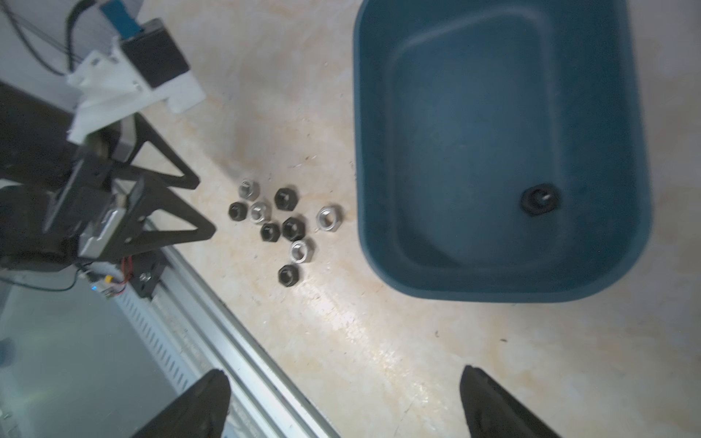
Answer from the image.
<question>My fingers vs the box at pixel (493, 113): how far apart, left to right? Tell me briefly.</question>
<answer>Should be 12.6 cm to the right.</answer>
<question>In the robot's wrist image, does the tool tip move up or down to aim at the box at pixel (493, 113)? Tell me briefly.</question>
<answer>Up from the camera's view.</answer>
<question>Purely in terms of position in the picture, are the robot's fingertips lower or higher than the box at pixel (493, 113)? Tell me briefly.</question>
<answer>The robot's fingertips are lower in the picture.</answer>
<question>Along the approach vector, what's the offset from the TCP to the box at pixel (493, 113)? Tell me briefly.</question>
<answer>Approximately 17.3 cm.</answer>
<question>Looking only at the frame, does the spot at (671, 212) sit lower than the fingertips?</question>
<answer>No.</answer>
